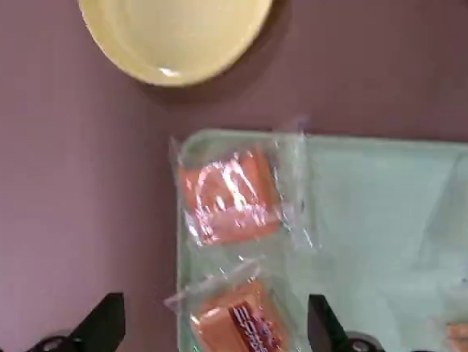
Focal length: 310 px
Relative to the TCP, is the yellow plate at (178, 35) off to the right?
nope
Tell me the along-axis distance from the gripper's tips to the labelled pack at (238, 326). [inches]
4.4 in
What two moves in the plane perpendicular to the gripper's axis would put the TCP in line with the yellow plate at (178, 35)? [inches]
1.8 in left; 7.2 in up
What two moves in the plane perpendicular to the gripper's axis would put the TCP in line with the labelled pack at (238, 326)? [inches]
0.4 in right; 3.1 in down
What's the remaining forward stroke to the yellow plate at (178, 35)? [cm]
15.5 cm
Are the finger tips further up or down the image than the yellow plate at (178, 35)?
down
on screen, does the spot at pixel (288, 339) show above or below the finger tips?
below
